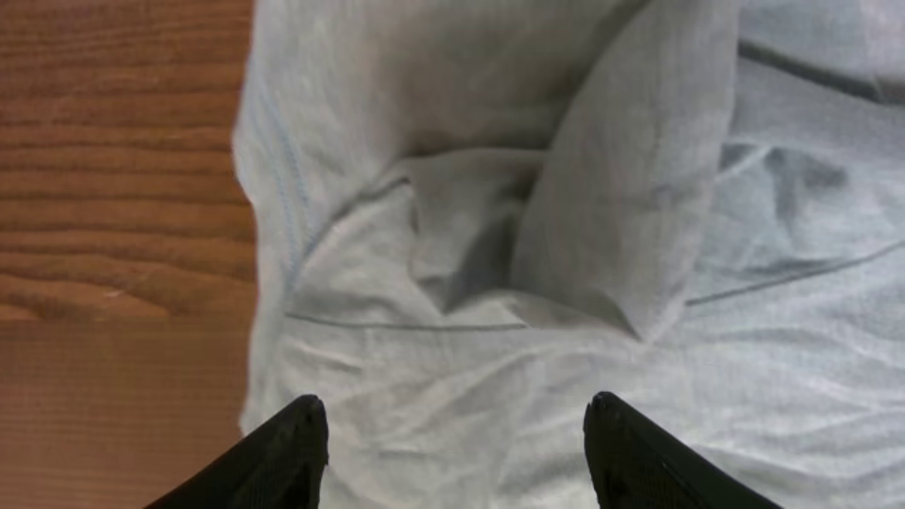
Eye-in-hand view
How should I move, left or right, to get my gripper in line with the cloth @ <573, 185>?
right
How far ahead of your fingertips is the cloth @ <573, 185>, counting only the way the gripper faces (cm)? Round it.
8 centimetres
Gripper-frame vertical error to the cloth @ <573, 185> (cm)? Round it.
up 3 centimetres
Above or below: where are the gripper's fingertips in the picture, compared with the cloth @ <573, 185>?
below
